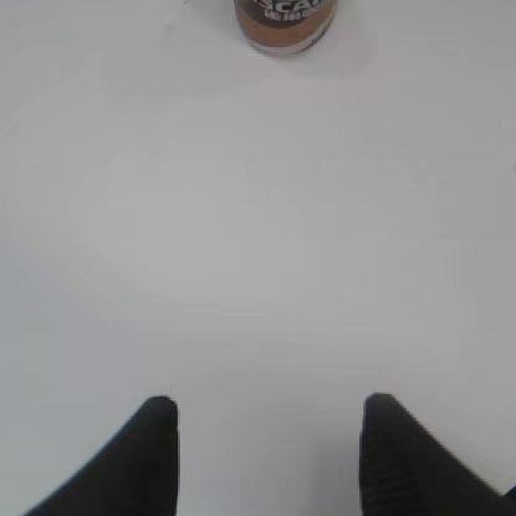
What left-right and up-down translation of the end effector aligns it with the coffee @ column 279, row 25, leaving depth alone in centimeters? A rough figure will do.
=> 1 cm right / 8 cm up
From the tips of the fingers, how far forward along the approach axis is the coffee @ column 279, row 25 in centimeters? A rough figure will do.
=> 25 cm
